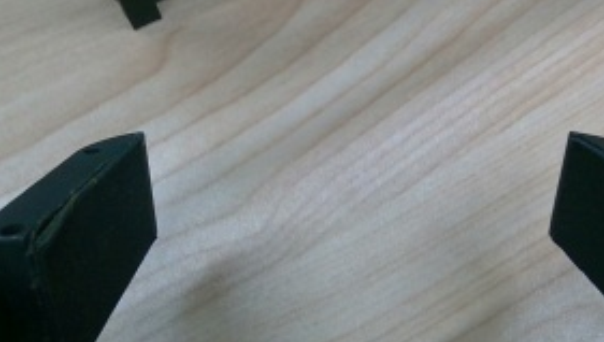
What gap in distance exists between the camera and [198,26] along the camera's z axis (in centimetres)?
18.7

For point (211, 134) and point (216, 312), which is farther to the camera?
point (211, 134)

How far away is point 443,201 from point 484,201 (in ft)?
0.043

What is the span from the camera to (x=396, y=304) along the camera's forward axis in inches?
5.20

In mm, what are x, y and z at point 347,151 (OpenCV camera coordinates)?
(15, -7, 156)

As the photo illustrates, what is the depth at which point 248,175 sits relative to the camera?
153mm

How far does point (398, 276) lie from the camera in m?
0.136

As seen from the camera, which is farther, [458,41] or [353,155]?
[458,41]

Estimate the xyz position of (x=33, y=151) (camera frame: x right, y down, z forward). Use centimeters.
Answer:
(-9.2, -0.7, 16.1)

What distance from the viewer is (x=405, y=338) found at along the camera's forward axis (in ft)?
0.419

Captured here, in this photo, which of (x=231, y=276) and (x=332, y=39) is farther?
(x=332, y=39)

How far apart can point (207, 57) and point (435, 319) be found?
12.2 cm

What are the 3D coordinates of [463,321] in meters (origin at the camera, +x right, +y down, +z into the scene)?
(0.045, 0.042, 0.129)

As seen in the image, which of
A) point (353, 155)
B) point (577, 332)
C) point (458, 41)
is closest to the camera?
point (577, 332)

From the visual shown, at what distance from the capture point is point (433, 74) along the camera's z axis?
172 millimetres

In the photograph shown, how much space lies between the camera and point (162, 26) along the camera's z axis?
0.614ft

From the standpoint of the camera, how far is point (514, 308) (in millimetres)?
130

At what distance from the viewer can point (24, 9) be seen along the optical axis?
19.5 cm

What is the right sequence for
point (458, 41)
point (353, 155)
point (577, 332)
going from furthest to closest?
point (458, 41), point (353, 155), point (577, 332)

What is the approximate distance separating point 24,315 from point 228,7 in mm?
153

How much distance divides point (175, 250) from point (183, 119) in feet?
0.157

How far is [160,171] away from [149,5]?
7.4 centimetres

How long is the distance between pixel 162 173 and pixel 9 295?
0.092 m
